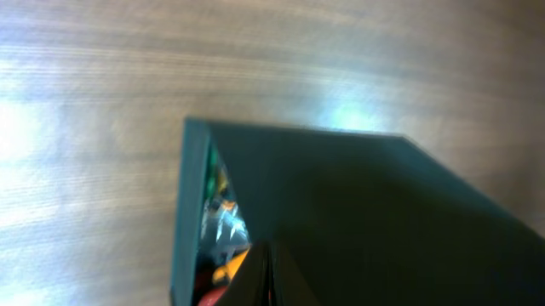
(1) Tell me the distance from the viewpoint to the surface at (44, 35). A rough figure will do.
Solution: It's 9 inches away.
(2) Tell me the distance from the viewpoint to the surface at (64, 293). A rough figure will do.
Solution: It's 10 inches away.
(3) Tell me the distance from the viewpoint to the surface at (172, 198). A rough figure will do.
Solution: It's 11 inches away.
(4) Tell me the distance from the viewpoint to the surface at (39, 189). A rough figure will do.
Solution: It's 9 inches away.
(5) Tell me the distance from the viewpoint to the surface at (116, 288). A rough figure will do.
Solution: It's 10 inches away.
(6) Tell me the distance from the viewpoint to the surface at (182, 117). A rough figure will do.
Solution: It's 11 inches away.
